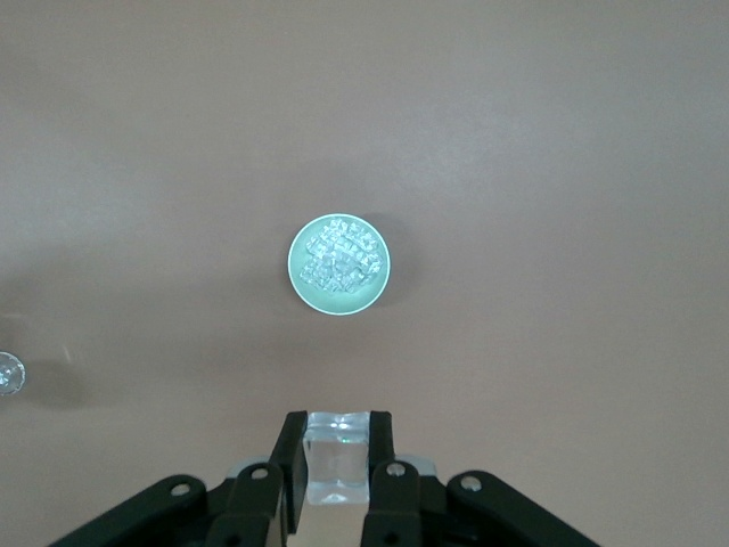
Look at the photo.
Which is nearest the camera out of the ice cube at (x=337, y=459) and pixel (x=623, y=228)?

the ice cube at (x=337, y=459)

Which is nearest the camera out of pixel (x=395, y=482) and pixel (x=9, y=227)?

pixel (x=395, y=482)

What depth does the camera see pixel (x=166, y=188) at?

62.3 centimetres

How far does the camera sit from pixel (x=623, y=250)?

61.1 centimetres

